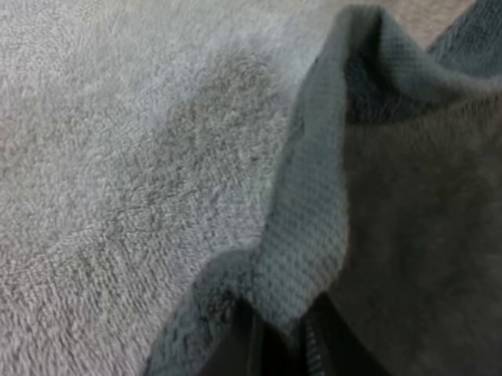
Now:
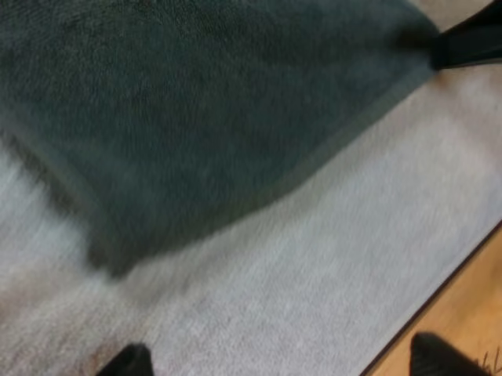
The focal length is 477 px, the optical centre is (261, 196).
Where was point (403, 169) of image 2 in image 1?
out of view
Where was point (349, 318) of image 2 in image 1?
out of view
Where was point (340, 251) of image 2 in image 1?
out of view
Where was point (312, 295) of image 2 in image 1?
out of view
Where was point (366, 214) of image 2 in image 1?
out of view
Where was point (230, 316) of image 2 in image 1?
out of view
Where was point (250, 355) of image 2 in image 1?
out of view
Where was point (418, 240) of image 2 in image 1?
out of view
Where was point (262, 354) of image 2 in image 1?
out of view
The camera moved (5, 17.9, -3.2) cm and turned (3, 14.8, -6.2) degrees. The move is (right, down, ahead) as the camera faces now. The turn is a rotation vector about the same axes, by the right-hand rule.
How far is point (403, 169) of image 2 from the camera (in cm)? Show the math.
Match in image 1: out of view, so can't triangulate
Estimated depth ≈ 34.5 cm
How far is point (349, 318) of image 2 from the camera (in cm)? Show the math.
Match in image 1: out of view, so can't triangulate
Estimated depth ≈ 29.3 cm
